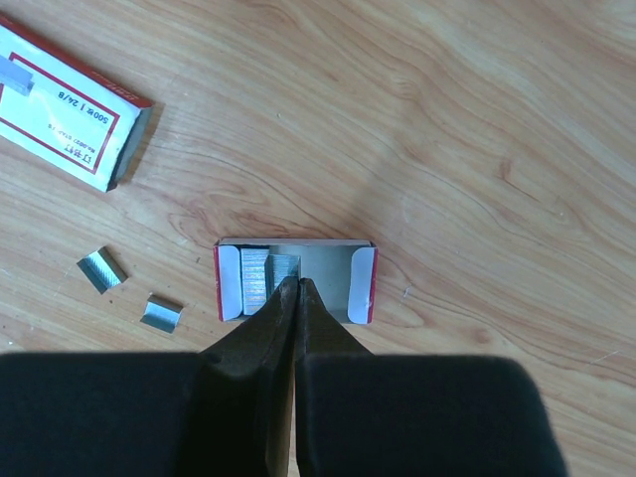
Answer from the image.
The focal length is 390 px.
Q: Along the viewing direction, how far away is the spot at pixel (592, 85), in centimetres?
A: The camera is 15.2 centimetres from the spot at pixel (592, 85).
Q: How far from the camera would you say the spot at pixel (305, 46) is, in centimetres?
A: 14.9 centimetres, roughly.
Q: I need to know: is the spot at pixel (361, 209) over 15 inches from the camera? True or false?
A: false
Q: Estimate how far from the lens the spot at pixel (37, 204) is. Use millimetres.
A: Depth: 171 millimetres.
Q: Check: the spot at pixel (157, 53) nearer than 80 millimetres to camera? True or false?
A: false
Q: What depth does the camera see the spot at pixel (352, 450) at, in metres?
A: Estimated at 0.029 metres.
